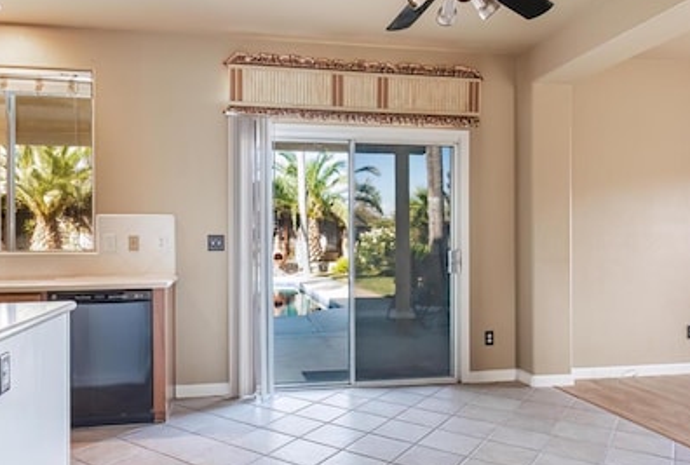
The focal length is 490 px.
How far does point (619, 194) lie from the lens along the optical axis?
454 cm

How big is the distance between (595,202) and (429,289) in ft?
5.38

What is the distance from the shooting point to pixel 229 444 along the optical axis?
2836mm

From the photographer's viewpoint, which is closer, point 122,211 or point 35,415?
point 35,415

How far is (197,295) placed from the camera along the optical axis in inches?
146

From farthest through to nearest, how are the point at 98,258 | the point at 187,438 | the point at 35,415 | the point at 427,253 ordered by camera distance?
the point at 427,253 → the point at 98,258 → the point at 187,438 → the point at 35,415

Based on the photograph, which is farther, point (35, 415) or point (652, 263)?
point (652, 263)

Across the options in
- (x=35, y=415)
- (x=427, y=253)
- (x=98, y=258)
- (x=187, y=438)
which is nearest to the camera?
(x=35, y=415)

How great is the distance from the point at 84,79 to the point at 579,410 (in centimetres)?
438

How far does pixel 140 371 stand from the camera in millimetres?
3110

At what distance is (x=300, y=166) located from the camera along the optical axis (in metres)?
4.07

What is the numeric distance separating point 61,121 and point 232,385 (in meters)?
2.48

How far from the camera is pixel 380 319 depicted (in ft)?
13.7

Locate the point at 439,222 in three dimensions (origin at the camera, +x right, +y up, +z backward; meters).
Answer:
(0.79, 0.09, -4.29)

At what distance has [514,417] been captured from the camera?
347cm

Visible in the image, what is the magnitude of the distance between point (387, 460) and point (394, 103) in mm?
2658

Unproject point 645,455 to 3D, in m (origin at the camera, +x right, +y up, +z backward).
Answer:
(1.68, -1.27, -2.93)

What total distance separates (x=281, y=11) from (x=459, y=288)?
2603 millimetres

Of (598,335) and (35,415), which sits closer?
(35,415)

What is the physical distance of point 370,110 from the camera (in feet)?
13.0

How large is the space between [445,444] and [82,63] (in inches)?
144

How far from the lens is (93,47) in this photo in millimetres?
3529

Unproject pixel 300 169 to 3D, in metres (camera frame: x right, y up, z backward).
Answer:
(-0.39, 0.52, -4.08)
